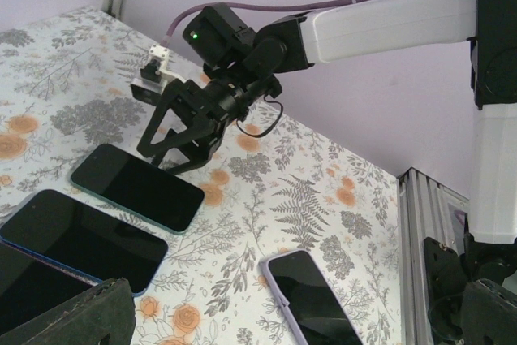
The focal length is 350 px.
[request] Please estimate the fingertips' distance from the lilac phone case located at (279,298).
[reply] 342mm
[request] Forward gap along the tool axis between gripper tips and the blue-edged phone located at (66,233)?
[reply] 218mm
